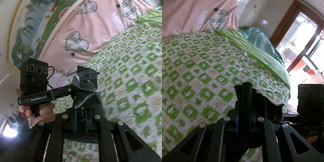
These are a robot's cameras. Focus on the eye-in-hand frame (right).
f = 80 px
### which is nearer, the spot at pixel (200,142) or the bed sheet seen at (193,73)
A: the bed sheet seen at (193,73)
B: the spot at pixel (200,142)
B

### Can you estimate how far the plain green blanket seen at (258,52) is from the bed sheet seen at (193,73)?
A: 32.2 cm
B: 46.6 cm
B

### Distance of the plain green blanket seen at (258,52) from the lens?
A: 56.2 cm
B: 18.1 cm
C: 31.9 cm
A

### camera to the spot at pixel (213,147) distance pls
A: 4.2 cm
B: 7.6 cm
A

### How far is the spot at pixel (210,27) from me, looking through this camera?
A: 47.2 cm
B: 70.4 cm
A

